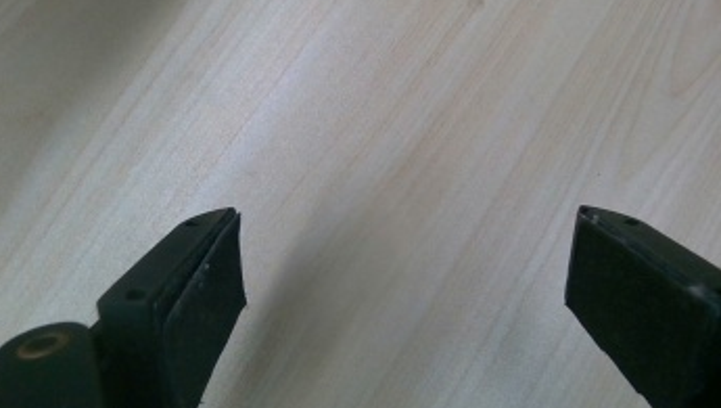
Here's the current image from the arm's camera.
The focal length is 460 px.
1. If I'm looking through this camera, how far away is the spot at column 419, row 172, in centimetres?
The depth is 15.3 centimetres.
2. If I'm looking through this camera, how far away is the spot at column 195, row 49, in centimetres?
The depth is 14.8 centimetres.
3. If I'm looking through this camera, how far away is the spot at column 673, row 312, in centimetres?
The depth is 6.9 centimetres.
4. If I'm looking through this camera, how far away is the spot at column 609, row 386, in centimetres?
The depth is 15.3 centimetres.
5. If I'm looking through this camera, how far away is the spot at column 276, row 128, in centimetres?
The depth is 14.9 centimetres.
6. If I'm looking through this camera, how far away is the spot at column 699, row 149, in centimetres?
The depth is 16.8 centimetres.
